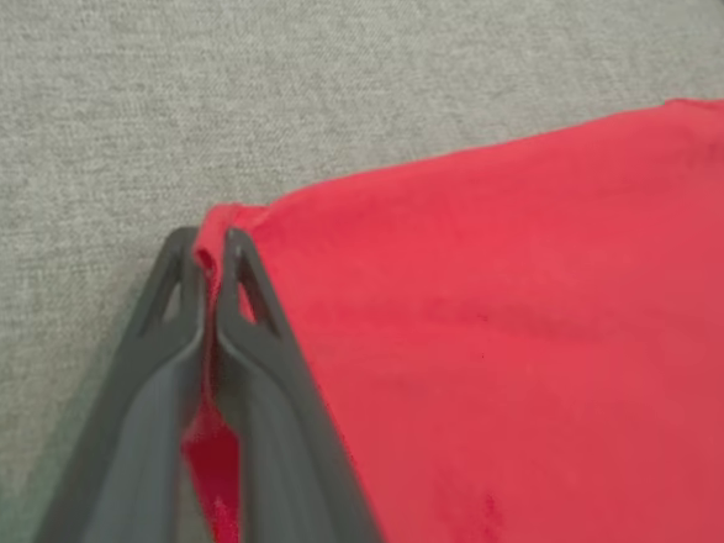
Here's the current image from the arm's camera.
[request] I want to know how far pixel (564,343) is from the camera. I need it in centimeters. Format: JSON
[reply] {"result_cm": 15.9}
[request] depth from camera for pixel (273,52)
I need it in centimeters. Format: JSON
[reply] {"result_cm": 14.3}
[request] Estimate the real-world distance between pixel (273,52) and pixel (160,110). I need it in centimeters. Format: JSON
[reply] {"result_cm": 3.6}
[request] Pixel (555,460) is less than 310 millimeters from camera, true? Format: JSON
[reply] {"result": true}
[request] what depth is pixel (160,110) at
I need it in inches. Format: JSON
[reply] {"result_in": 4.8}
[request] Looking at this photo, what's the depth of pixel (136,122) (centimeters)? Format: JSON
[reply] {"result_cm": 11.7}
